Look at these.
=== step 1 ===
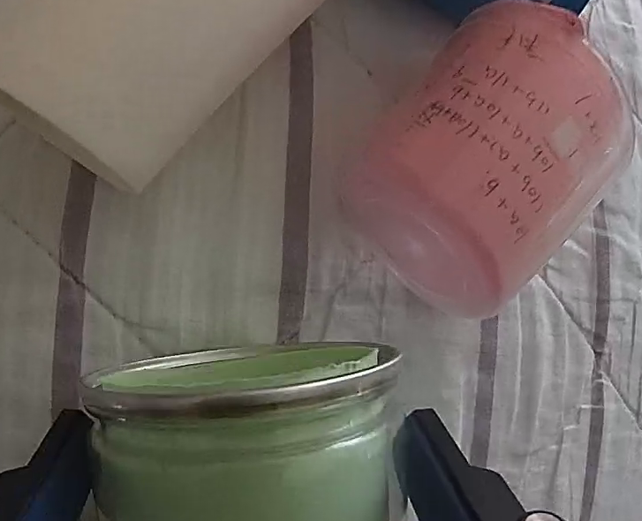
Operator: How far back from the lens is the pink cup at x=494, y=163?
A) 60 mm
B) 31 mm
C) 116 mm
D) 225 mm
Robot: C)
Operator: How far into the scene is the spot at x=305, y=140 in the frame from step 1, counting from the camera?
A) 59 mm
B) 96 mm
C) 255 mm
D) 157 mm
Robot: D)
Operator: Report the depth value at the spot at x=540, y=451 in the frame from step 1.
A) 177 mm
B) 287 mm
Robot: A)
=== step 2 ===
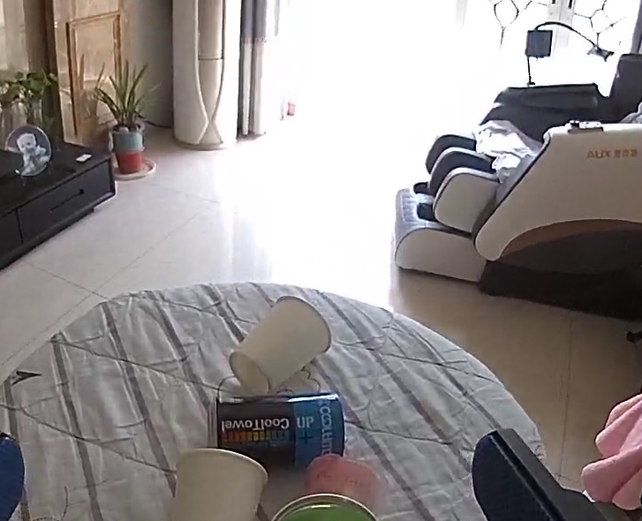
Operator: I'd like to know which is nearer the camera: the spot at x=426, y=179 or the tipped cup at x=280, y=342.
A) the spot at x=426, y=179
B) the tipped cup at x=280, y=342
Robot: B)
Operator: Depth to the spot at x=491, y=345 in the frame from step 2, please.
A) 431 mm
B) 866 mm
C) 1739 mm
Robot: C)
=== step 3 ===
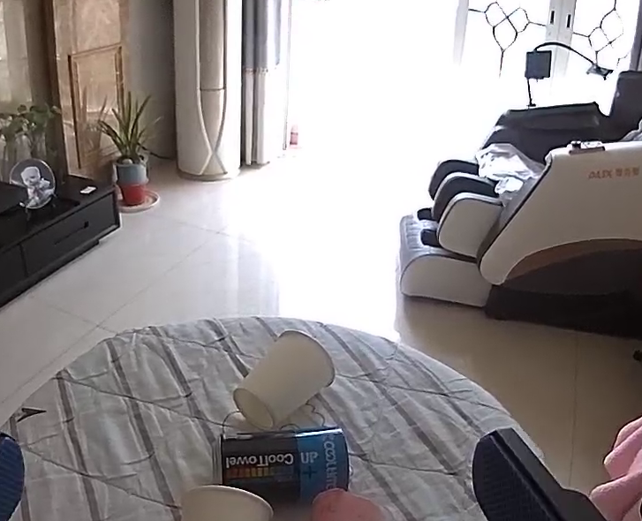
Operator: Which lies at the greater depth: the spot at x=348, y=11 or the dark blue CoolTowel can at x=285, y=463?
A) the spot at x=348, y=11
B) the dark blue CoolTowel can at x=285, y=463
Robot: A)
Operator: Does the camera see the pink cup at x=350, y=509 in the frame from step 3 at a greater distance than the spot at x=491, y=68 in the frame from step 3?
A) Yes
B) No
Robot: B)
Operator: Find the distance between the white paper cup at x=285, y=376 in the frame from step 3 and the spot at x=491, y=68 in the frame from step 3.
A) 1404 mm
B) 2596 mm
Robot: B)
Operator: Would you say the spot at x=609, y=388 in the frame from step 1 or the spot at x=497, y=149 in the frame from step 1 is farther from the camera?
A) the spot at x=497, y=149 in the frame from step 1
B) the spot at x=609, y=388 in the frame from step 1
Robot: B)
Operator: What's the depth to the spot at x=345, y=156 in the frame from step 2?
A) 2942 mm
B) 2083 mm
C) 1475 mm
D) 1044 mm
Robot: A)
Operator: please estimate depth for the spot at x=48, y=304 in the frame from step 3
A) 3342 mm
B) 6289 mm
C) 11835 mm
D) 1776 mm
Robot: D)
